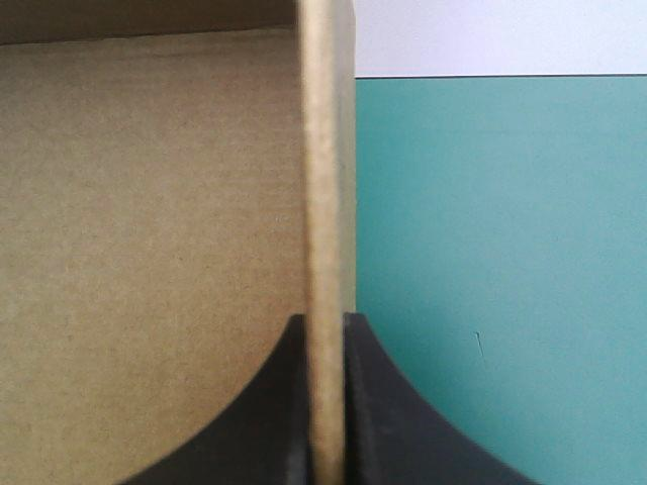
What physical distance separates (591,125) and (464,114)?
0.095 metres

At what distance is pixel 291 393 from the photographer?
83 mm

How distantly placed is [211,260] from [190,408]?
5.3 centimetres

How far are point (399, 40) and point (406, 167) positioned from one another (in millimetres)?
136

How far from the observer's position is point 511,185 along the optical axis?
0.387 meters

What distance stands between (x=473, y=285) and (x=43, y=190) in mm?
286

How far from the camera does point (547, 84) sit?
411mm

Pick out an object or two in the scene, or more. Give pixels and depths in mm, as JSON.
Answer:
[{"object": "teal-green cover", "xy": [496, 254], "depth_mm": 369}]

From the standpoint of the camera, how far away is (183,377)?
0.571 ft

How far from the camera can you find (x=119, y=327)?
0.176 m

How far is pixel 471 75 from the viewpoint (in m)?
0.439

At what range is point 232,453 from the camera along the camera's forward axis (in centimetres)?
6.6

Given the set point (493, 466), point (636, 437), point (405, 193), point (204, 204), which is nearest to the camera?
point (493, 466)

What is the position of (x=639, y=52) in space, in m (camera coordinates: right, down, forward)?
(0.253, -0.134, 0.402)

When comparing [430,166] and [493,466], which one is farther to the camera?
[430,166]

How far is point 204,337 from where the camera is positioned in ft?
0.564

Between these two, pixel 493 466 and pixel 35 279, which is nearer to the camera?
pixel 493 466

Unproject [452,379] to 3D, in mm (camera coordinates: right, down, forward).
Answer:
(89, 110, 344)
